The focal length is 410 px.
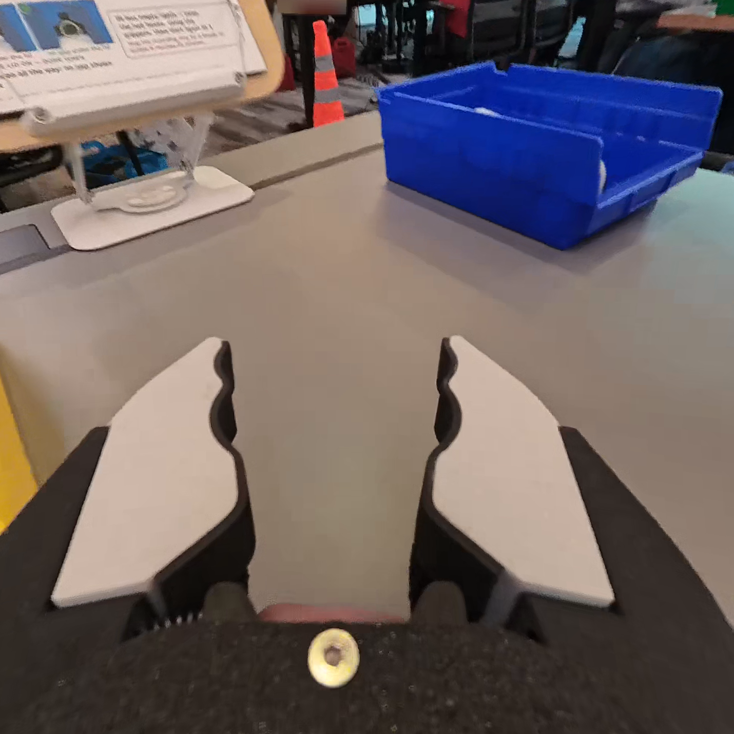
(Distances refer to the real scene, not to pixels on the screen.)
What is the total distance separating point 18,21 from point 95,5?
66 millimetres

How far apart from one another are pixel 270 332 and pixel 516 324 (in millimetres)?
197

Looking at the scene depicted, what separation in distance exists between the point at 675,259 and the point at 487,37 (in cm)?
291.7

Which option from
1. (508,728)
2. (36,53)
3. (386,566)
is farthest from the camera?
(36,53)

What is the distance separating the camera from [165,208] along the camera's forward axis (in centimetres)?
49.7

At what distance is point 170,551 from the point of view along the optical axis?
0.062 m

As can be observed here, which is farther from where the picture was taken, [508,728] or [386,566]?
[386,566]

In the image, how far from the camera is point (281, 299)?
14.38 inches

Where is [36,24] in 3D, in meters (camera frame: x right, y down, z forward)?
(-0.282, -0.290, 0.335)

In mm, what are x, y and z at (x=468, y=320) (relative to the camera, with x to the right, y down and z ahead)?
(81, -37, 341)

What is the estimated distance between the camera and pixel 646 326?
0.332 m

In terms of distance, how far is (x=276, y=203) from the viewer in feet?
1.687

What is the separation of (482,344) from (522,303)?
6.6 centimetres

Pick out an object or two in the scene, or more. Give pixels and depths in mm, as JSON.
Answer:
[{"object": "blue bin", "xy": [541, 154], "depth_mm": 376}]

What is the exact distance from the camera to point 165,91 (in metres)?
0.380

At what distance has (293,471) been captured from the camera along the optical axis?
0.239m

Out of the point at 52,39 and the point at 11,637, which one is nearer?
the point at 11,637

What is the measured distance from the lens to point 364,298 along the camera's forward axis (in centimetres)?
36.4
